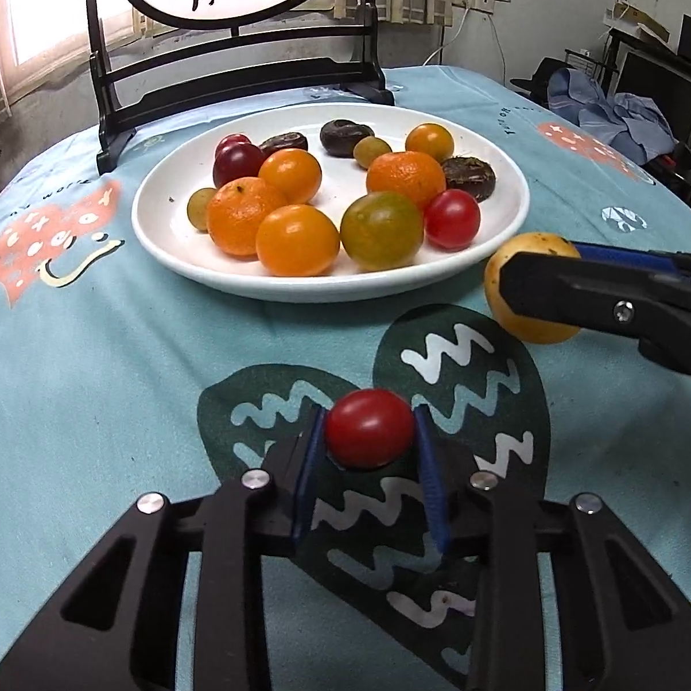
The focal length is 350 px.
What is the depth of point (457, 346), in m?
0.156
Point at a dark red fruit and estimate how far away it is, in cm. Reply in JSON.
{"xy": [241, 159], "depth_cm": 19.7}
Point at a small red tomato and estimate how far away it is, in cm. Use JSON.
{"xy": [369, 429], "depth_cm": 10.6}
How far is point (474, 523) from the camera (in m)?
0.067
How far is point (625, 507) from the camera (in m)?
0.106
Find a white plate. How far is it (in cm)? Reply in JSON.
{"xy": [165, 232], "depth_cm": 17.8}
